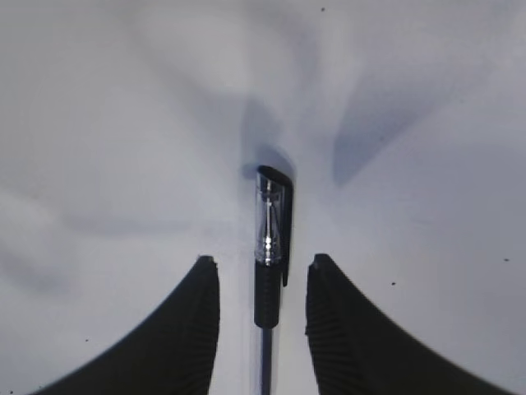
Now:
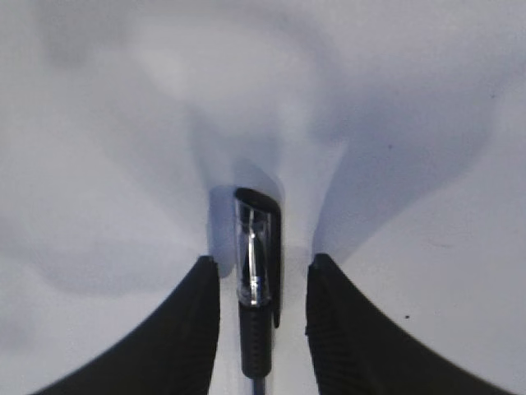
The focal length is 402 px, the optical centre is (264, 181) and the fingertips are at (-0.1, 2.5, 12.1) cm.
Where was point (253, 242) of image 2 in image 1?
[269, 209]
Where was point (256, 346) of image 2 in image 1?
[268, 298]
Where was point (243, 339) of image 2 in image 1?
[257, 292]
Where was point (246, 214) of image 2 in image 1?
[265, 185]
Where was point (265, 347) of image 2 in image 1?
[275, 300]
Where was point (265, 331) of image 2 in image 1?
[275, 285]
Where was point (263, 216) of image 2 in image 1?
[279, 188]
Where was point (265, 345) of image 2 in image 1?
[275, 298]
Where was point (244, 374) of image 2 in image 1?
[256, 324]
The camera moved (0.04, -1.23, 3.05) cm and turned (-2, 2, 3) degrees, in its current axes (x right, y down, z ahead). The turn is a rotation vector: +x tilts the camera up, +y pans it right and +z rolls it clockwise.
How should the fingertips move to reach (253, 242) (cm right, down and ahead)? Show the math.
In image 1: (269, 209)
Lens distortion: small
With the camera's turn undone = (269, 209) rotated by (2, -2, -3) degrees = (256, 195)
Shift in y = 195 - 242 = -47 px
Pixels from centre = 195 - 181 = 14 px
Depth = (focal length · move down - pixels from centre · move ahead) / shift = (402 · (-1.23) - 14 · 3.05) / (-47) = (-494.46 - 42.7) / (-47) = -537.16 / (-47) = 11.4 cm
Right of the camera = (x - centre x) · depth / focal length = (253 - 264) · 11.4 / 402 = -0.3 cm
Down from the camera = (y - centre y) · depth / focal length = (242 - 181) · 11.4 / 402 = 1.7 cm
Offset = (right, down, depth) - fingertips = (-0.3, 1.7, 11.4) - (-0.1, 2.5, 12.1) = (-0.2, -0.8, -0.7) cm
Is that point where the fingertips would close? maybe
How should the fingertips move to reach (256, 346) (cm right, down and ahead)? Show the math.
In image 1: (268, 298)
Lens distortion: small
With the camera's turn undone = (268, 298) rotated by (2, -2, -3) degrees = (260, 283)
Shift in y = 283 - 346 = -63 px
Pixels from centre = 283 - 181 = 102 px
Depth = (focal length · move down - pixels from centre · move ahead) / shift = (402 · (-1.23) - 102 · 3.05) / (-63) = (-494.46 - 311.1) / (-63) = -805.56 / (-63) = 12.8 cm
Right of the camera = (x - centre x) · depth / focal length = (256 - 264) · 12.8 / 402 = -0.3 cm
Down from the camera = (y - centre y) · depth / focal length = (346 - 181) · 12.8 / 402 = 5.3 cm
Offset = (right, down, depth) - fingertips = (-0.3, 5.3, 12.8) - (-0.1, 2.5, 12.1) = (-0.2, 2.8, 0.7) cm
Is that point where the fingertips would close? no
